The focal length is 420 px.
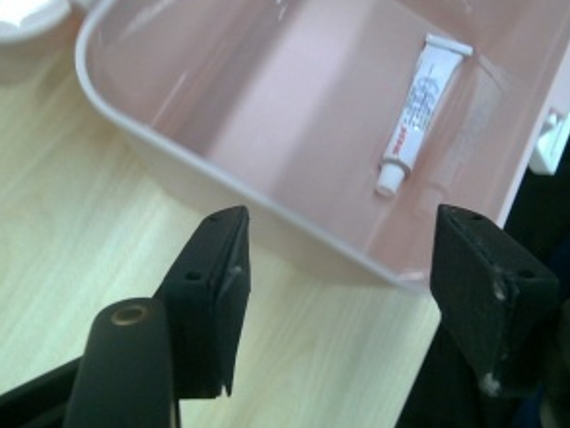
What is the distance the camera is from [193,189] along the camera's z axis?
0.20 meters

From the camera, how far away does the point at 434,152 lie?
274 mm

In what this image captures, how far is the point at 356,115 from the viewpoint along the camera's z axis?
286mm

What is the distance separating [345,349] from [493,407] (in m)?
0.18

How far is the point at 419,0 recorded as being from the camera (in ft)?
0.98

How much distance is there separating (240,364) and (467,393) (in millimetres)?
217

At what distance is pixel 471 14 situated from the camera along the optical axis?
28.6 centimetres

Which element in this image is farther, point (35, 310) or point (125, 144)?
point (125, 144)

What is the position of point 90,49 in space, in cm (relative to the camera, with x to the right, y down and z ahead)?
(-6.3, -5.4, 14.0)

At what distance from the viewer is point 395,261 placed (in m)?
0.26

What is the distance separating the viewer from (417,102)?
10.95 inches

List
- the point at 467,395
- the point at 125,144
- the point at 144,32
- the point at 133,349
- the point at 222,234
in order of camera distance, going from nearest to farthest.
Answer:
1. the point at 133,349
2. the point at 222,234
3. the point at 144,32
4. the point at 125,144
5. the point at 467,395

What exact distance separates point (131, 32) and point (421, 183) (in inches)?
7.32

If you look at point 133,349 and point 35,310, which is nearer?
point 133,349

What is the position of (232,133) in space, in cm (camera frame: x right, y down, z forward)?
(-3.3, -5.1, 27.0)

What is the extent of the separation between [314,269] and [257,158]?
0.08 metres

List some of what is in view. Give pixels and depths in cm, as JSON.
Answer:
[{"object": "small white tube", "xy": [419, 111], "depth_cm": 27.6}]

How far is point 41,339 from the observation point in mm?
235
